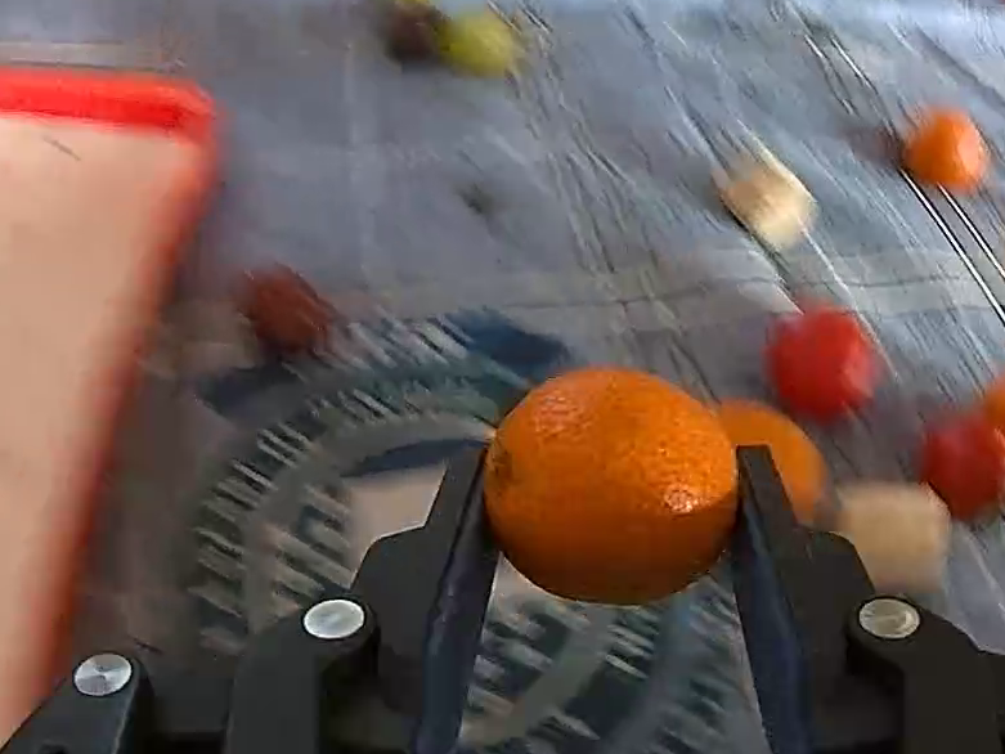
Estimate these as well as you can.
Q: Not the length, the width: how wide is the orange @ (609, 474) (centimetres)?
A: 3.4 cm.
